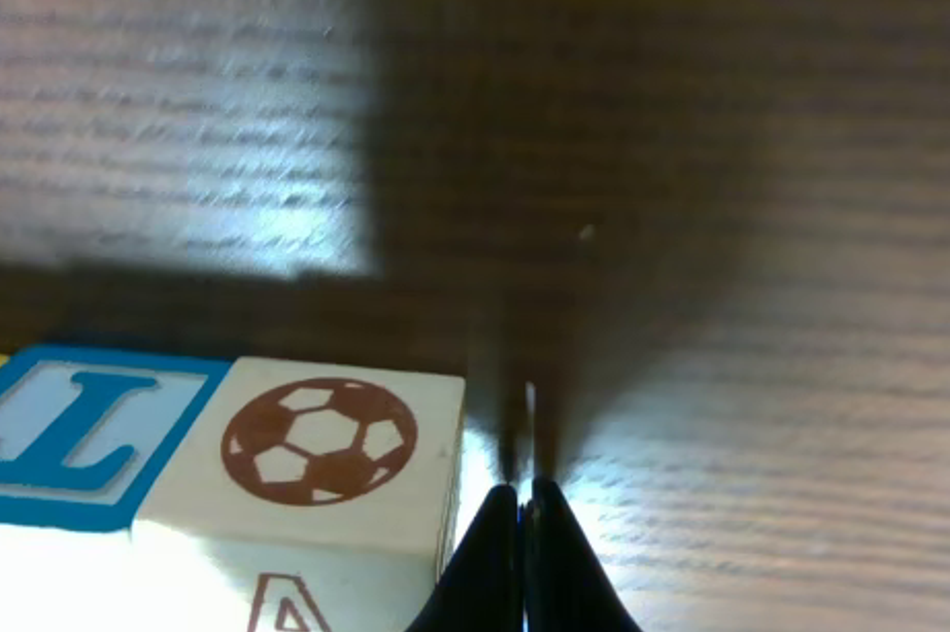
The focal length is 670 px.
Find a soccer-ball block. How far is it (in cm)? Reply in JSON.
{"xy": [318, 443], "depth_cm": 7.9}
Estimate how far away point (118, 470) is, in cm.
7.4
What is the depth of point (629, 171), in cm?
7.5
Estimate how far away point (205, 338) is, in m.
0.088
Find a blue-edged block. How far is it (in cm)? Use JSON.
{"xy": [44, 453], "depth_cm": 7.5}
